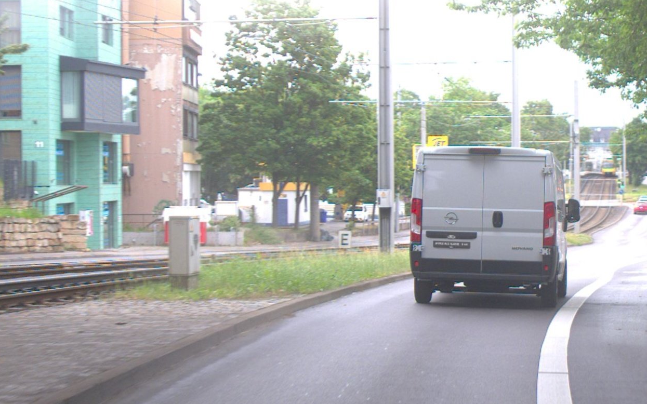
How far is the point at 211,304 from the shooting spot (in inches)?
863

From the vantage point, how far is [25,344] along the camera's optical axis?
1576cm

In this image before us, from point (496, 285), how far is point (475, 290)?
2.34 ft

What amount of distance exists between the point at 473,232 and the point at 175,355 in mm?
9899

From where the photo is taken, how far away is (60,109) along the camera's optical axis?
260 ft

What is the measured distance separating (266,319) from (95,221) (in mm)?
52444

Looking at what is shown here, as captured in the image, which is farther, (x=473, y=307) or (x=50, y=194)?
(x=50, y=194)

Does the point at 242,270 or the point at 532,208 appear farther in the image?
the point at 242,270

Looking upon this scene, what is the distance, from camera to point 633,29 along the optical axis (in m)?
29.2

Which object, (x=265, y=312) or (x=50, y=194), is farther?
(x=50, y=194)

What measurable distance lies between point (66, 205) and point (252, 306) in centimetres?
5951

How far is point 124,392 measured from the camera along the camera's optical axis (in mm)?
12617

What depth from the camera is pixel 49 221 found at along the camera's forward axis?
65.6 m

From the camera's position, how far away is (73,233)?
67.8 metres

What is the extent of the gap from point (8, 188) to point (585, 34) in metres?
48.1

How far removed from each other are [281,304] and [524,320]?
9.72 feet

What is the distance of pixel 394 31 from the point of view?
41075 millimetres

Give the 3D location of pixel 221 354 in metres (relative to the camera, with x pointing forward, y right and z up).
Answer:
(15.95, -0.92, -1.36)

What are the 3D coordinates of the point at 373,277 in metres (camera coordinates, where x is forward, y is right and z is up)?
(29.18, 0.82, -1.23)

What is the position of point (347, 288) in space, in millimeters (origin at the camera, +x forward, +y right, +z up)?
(25921, 351, -1262)

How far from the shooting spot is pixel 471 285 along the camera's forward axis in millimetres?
24750

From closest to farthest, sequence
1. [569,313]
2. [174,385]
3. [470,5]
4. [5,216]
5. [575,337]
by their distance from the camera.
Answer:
[174,385]
[575,337]
[569,313]
[470,5]
[5,216]

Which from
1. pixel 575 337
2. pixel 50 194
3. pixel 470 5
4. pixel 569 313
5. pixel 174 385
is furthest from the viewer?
pixel 50 194
